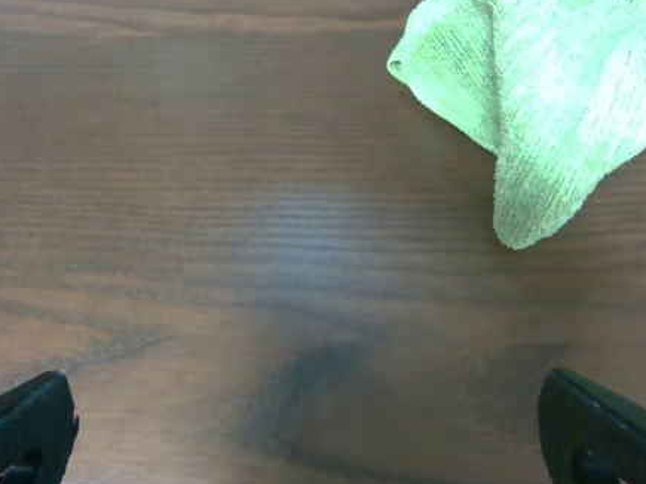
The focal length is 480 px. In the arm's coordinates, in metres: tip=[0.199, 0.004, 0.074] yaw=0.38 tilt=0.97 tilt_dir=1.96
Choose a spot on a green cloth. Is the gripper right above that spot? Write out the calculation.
Green cloth: at (585, 70)
Going straight down, the gripper lands at: (303, 460)
Error right in the image ≈ 0.113 m
Error up in the image ≈ 0.134 m
Image right, in the arm's axes = (cos(yaw), sin(yaw)) = (cos(0.38), sin(0.38)) = (0.929, 0.371)
Image up, in the arm's axes = (-sin(yaw), cos(yaw)) = (-0.371, 0.929)
Move = error right × image right + error up × image up = 0.113 × (0.929, 0.371) + 0.134 × (-0.371, 0.929) = (0.055, 0.166) m
Target = tip + move = (0.199, 0.004) + (0.055, 0.166) = (0.254, 0.170) m
Distance to move = √(0.055² + 0.166²) = 0.175 m
Lined up (within 0.02 m)? 0.175 ≥ 0.02, so no
